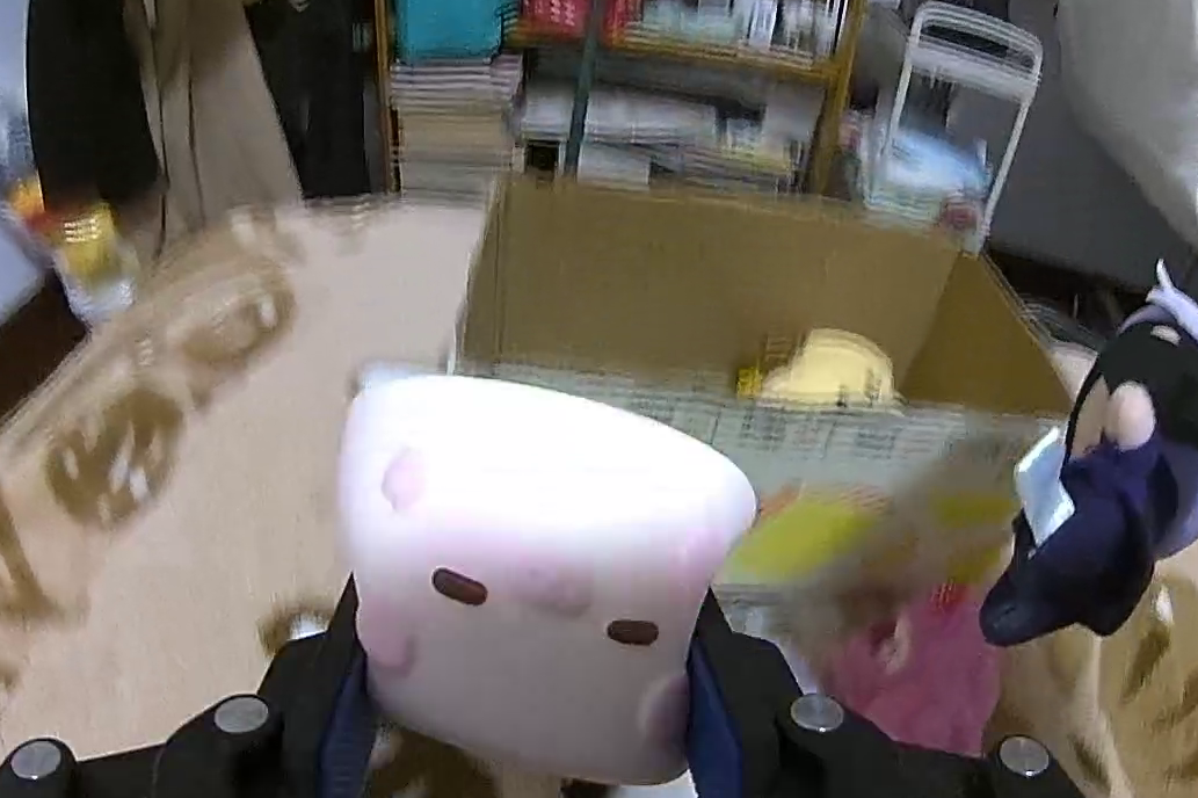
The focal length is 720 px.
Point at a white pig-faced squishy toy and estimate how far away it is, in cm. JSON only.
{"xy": [535, 545], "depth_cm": 9.3}
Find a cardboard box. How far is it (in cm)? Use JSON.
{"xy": [625, 299], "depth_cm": 35.4}
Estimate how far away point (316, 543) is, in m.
0.30
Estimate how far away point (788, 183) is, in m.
1.03
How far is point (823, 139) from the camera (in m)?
0.96
